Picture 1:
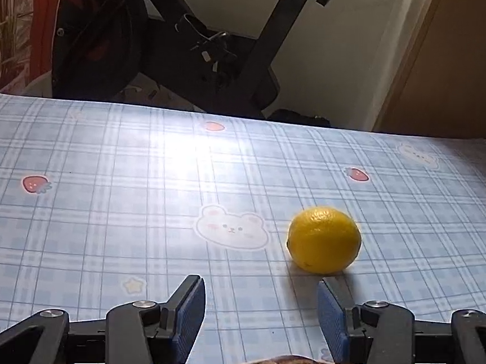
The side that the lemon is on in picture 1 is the right.
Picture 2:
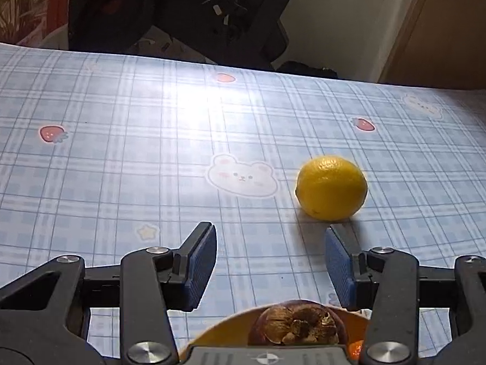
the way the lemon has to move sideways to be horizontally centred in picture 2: left.
